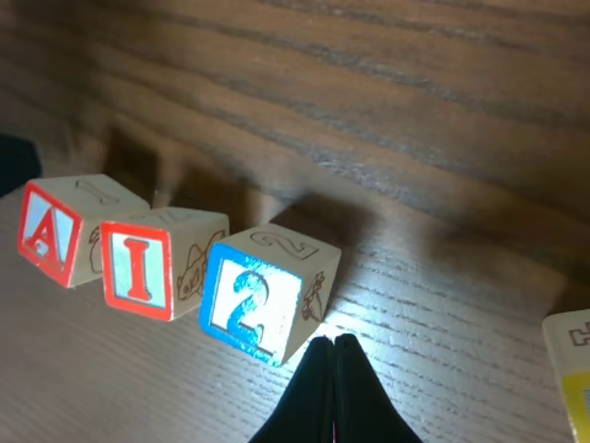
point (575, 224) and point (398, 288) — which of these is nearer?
point (575, 224)

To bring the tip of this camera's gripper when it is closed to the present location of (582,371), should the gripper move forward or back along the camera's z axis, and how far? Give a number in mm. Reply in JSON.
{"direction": "back", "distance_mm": 17}

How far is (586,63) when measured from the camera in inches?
3.62

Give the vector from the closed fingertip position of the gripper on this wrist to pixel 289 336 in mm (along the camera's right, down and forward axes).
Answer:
(-9, -3, 14)

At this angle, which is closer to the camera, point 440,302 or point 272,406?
point 440,302

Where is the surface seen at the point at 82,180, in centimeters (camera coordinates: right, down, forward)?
(-8.1, -1.6, 15.9)

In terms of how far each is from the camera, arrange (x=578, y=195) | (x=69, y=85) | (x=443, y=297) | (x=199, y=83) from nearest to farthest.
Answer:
(x=578, y=195)
(x=443, y=297)
(x=199, y=83)
(x=69, y=85)

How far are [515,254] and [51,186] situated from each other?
0.155 m

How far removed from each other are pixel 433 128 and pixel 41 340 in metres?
0.216

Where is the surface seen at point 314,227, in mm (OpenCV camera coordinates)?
(7, 2, 133)

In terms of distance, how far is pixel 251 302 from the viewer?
0.111m

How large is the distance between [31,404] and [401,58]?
0.255 meters

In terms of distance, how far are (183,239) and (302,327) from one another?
45mm

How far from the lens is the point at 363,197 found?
0.124m

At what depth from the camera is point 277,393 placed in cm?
15.2

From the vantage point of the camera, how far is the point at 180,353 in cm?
17.1

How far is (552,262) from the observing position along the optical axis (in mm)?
103

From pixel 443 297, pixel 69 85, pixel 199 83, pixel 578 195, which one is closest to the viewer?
pixel 578 195

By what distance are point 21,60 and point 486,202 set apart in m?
0.199

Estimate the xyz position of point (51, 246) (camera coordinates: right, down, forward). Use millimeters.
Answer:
(-85, 9, 146)

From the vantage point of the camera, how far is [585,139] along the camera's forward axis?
95mm

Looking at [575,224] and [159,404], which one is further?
[159,404]

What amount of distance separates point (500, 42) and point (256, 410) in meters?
0.151

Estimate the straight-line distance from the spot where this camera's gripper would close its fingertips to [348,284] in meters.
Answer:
0.040

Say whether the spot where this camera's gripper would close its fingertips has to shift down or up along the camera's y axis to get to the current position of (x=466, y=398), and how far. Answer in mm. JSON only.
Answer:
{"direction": "down", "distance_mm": 21}

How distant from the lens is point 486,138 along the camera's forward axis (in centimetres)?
10.5

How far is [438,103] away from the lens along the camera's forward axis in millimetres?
109
